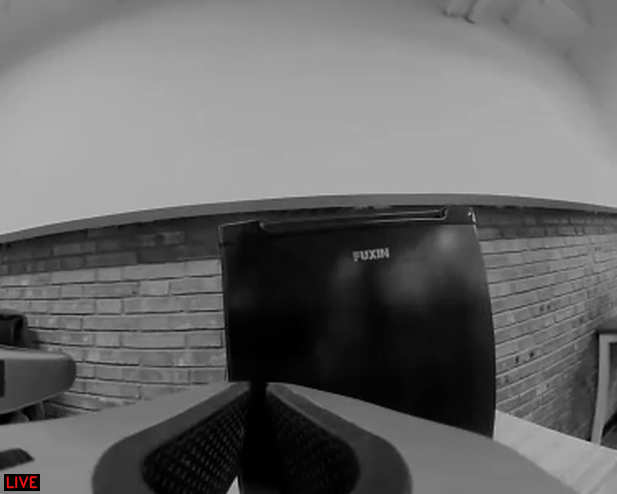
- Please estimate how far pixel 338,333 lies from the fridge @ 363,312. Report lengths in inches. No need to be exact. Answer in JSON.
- {"answer_in": 2}
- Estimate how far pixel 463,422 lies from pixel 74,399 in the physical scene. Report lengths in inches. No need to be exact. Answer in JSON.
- {"answer_in": 46}
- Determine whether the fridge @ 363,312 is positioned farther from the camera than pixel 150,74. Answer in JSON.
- {"answer": false}
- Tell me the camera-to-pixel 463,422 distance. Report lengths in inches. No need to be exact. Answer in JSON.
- {"answer_in": 13}
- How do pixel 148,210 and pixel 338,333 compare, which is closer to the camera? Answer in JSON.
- {"answer": "pixel 338,333"}
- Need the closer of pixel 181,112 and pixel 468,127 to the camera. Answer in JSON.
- {"answer": "pixel 181,112"}
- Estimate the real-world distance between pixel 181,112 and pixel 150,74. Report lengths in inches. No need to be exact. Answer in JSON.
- {"answer_in": 12}
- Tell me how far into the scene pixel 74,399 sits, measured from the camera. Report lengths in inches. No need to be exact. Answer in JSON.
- {"answer_in": 22}
